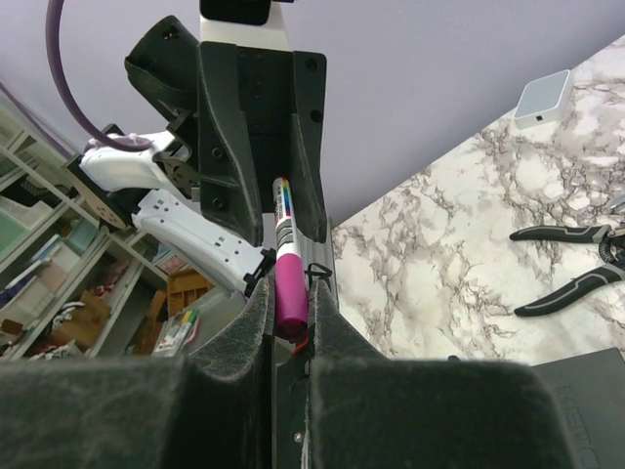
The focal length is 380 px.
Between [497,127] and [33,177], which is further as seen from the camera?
[33,177]

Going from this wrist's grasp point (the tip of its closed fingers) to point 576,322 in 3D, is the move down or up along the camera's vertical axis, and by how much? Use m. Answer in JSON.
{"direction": "down", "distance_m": 0.064}

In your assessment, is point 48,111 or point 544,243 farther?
point 48,111

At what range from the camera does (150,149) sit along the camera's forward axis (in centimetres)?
40.1

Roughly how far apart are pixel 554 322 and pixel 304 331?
1.198 feet

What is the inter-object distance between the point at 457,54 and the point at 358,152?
247mm

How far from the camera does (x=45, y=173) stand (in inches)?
93.95

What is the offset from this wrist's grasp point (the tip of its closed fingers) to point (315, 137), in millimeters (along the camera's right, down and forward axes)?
(6, -75, 64)

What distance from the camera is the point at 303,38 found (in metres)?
0.655

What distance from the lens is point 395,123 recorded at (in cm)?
74.0

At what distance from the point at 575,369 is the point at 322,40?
601 mm

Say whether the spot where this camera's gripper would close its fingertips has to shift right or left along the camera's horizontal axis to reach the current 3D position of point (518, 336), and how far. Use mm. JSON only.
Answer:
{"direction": "right", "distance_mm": 218}

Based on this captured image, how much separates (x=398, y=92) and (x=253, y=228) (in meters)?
0.620

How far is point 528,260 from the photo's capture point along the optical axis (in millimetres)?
451

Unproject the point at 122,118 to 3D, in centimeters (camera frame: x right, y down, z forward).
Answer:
(-36.3, -22.3, 71.3)

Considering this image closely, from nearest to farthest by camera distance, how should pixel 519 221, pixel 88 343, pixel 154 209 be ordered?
pixel 519 221
pixel 154 209
pixel 88 343

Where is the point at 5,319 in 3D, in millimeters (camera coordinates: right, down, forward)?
(-1447, 380, 1762)

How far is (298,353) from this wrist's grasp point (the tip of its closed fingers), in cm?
49.2

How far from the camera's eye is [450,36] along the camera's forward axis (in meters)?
0.655

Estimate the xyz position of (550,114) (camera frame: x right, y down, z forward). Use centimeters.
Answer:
(36.4, -19.0, 58.6)

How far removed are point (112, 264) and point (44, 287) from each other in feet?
2.354

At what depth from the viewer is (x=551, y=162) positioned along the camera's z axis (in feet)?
1.755

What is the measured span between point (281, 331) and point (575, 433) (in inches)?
11.76

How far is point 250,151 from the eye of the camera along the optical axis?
19.6 cm

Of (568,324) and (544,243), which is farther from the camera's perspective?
(544,243)

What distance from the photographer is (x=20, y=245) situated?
2099 millimetres

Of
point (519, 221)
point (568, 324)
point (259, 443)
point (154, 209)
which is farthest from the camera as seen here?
point (154, 209)
